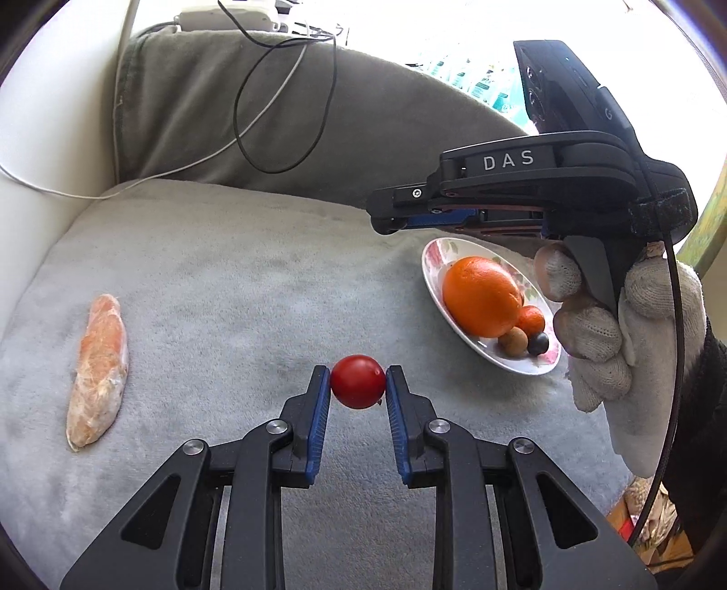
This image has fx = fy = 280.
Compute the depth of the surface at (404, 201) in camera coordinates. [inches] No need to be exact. 6
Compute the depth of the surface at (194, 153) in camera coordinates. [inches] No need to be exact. 10
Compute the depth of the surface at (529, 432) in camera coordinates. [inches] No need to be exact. 7
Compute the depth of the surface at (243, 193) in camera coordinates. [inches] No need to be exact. 11
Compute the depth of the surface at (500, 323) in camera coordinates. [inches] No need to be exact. 8
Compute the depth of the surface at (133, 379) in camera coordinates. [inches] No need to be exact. 5
